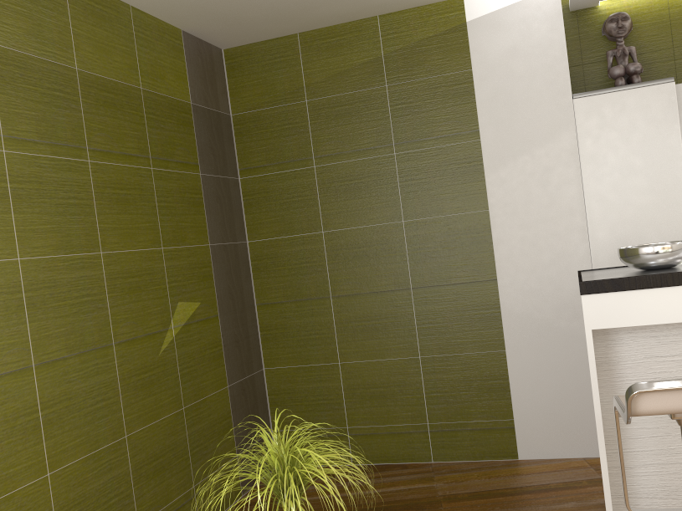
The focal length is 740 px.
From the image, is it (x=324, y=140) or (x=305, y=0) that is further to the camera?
(x=324, y=140)

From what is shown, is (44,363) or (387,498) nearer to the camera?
(44,363)

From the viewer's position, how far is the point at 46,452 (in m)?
2.86

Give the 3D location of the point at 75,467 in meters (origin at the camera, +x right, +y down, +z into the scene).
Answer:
(-1.08, 0.86, 3.01)

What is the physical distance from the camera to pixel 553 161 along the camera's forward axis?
4254 mm

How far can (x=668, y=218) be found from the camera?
4092 millimetres

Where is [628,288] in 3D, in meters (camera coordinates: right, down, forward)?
(1.12, 0.13, 2.90)

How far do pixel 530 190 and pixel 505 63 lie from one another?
746mm

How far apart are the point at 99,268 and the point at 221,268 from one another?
1.19 metres

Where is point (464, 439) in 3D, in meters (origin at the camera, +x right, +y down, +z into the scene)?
(0.75, 1.12, 4.48)

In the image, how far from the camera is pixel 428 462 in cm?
456

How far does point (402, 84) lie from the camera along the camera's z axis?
4493 millimetres

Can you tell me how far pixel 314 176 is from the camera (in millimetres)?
4686

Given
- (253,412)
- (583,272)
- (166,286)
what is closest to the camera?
(583,272)

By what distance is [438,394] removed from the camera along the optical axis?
4515 millimetres

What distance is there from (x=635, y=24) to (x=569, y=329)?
191cm

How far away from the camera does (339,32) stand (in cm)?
459

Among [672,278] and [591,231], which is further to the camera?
[591,231]

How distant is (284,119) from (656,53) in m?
2.30

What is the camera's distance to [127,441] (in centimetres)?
336

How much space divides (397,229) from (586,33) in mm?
1691

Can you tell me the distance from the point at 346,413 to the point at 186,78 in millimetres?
2267

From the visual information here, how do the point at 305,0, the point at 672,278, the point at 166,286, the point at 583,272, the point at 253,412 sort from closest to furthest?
1. the point at 672,278
2. the point at 583,272
3. the point at 166,286
4. the point at 305,0
5. the point at 253,412
